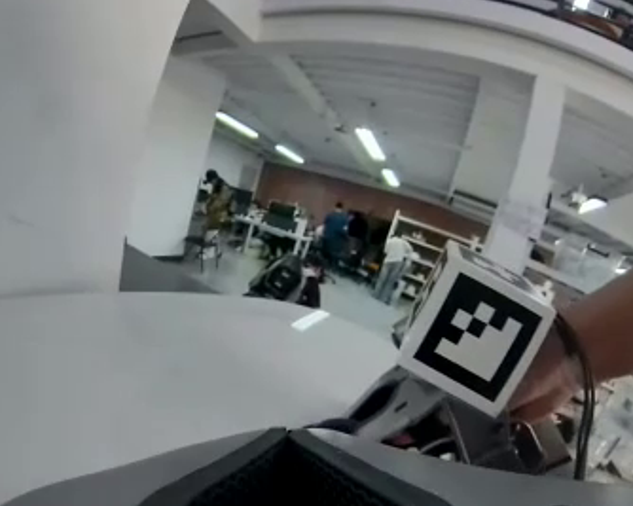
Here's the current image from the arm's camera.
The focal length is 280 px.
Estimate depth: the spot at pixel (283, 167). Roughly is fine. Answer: 525 cm.
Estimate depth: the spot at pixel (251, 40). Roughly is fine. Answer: 244 cm.
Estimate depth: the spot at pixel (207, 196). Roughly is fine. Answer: 406 cm.
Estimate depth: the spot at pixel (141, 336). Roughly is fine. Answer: 31 cm.
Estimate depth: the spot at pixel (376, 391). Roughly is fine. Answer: 23 cm.
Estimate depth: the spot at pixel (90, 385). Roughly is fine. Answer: 20 cm.
